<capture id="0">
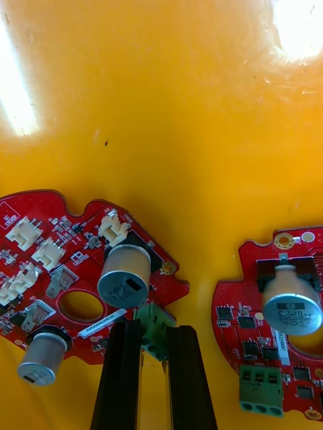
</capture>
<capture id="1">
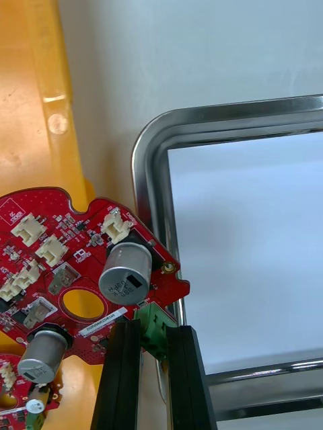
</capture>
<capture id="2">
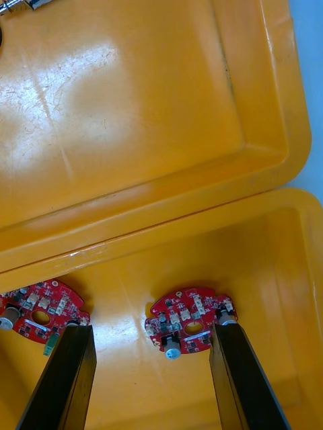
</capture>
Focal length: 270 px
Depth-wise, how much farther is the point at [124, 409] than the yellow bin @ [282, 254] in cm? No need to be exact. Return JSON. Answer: {"value_cm": 8}
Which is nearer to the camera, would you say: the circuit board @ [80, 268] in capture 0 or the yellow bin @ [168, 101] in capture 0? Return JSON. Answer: {"value": "yellow bin"}
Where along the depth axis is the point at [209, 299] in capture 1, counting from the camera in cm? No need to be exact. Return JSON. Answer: {"value_cm": 24}
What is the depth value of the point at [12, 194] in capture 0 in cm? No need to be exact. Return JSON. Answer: {"value_cm": 10}
